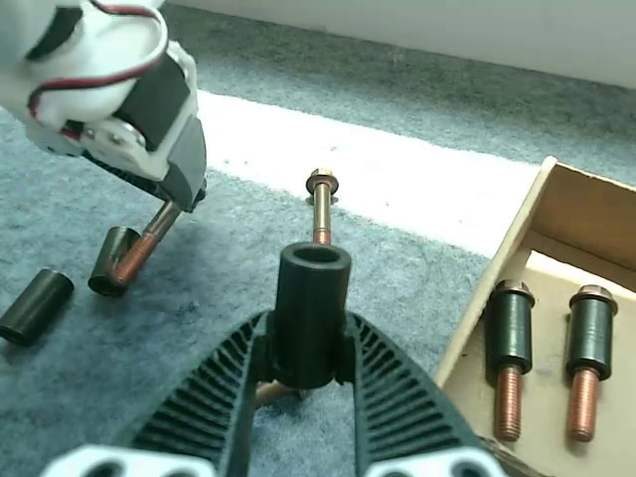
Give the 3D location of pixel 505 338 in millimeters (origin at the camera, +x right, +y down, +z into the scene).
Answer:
(78, 44, 200)

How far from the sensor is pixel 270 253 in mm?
250

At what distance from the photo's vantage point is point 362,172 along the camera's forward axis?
0.30 meters

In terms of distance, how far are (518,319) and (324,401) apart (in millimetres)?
95

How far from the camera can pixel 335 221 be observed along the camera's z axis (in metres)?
0.27

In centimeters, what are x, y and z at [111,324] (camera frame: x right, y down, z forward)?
(-10.5, 4.1, 21.8)

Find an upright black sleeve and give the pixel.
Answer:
(313, 297)

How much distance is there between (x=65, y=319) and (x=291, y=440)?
0.13 meters

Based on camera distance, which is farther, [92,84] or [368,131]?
[368,131]

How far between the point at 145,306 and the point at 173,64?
119mm

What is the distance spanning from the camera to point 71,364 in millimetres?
204

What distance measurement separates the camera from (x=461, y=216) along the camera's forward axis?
273 mm

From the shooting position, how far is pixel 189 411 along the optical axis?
8.3 cm

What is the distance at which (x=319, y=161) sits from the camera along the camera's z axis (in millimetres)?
306

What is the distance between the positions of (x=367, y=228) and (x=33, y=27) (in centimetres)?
18.1

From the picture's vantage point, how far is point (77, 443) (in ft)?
0.59

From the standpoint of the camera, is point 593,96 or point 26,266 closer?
point 26,266

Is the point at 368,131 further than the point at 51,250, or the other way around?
the point at 368,131

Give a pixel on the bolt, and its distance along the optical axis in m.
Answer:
(139, 248), 0.222 m
